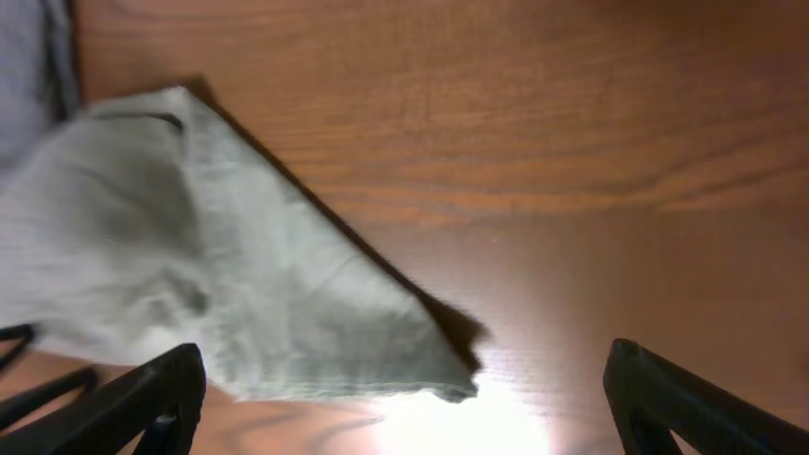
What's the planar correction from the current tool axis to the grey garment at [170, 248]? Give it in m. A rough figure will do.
Left 0.23m, then down 0.12m
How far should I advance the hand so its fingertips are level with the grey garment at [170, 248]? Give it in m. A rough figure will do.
About 0.29m
